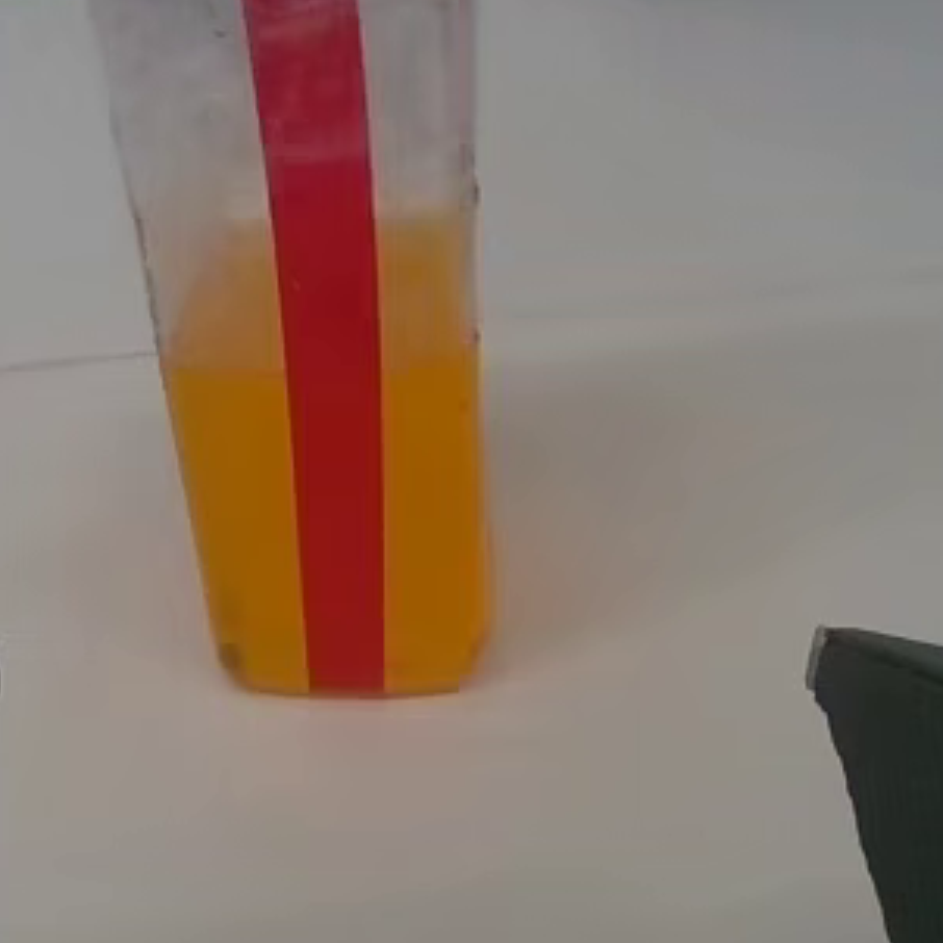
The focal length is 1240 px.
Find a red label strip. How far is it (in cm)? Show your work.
Position in the image: (341, 263)
Edge pixels: (275, 258), (377, 247)
Size in the image = √((377 − 275)² + (258 − 247)²) = 103 px
True size ≈ 1.3 cm
Depth = focal length × true size ÷ size in the image = 1240 × 1.3 ÷ 103 = 15.7 cm
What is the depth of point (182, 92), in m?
0.151
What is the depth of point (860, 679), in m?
0.097
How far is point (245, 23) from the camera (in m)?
0.144
